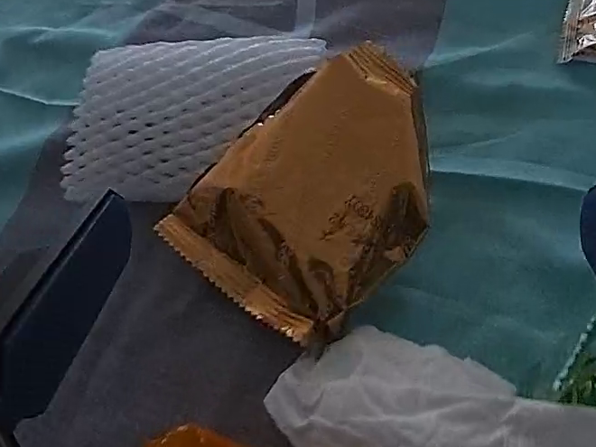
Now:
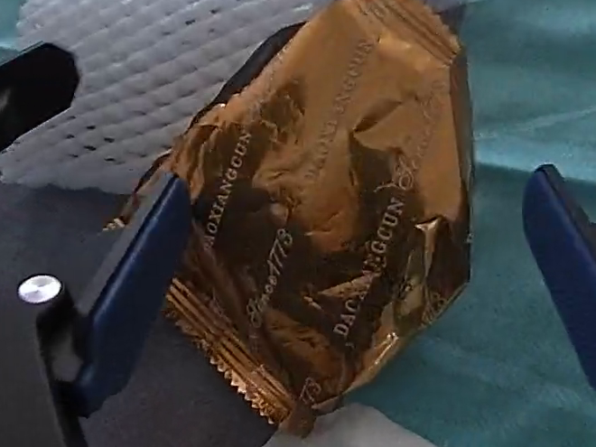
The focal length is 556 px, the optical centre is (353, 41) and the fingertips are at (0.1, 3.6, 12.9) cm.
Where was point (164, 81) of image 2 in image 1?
[209, 118]
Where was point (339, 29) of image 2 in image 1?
[339, 72]
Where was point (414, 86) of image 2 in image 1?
[390, 106]
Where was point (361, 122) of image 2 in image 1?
[354, 132]
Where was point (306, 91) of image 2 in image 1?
[315, 116]
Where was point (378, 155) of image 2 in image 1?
[366, 148]
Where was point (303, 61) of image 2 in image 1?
[313, 96]
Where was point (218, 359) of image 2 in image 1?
[251, 307]
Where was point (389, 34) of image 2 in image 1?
[372, 75]
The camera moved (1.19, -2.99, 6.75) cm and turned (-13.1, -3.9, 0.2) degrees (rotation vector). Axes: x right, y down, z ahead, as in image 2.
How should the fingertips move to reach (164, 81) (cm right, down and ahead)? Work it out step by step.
In image 1: (209, 118)
Lens distortion: small
Without the rotation = (209, 118) rotated by (13.1, 3.9, -0.2) degrees = (250, -10)
Parallax in y = -10 - 81 = -91 px
Pixels from centre = -10 - 41 = -51 px
Depth = (focal length * move down - pixels from centre * move ahead) / parallax = (556 * (-2.99) - (-51) * 6.75) / (-91) = (-1662.44 - (-344.25)) / (-91) = -1318.19 / (-91) = 14.5 cm
Right of the camera ~ -5.1 cm
Down from the camera ~ 1.1 cm
Offset = (right, down, depth) - fingertips = (-5.1, 1.1, 14.5) - (0.1, 3.6, 12.9) = (-5.2, -2.5, 1.6) cm
Would closing now pinch that exact spot? no
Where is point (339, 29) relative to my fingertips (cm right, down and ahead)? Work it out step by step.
In image 1: (339, 72)
Lens distortion: small
Without the rotation = (339, 72) rotated by (13.1, 3.9, -0.2) degrees = (377, -56)
Parallax in y = -56 - 29 = -85 px
Pixels from centre = -56 - 41 = -97 px
Depth = (focal length * move down - pixels from centre * move ahead) / parallax = (556 * (-2.99) - (-97) * 6.75) / (-85) = (-1662.44 - (-654.75)) / (-85) = -1007.69 / (-85) = 11.9 cm
Right of the camera = (x - centre x) * depth / focal length = (339 - 353) * 11.9 / 556 = -0.3 cm
Down from the camera = (y - centre y) * depth / focal length = (29 - 41) * 11.9 / 556 = -0.3 cm
Offset = (right, down, depth) - fingertips = (-0.3, -0.3, 11.9) - (0.1, 3.6, 12.9) = (-0.4, -3.9, -1.0) cm
Would closing now pinch that exact spot? no
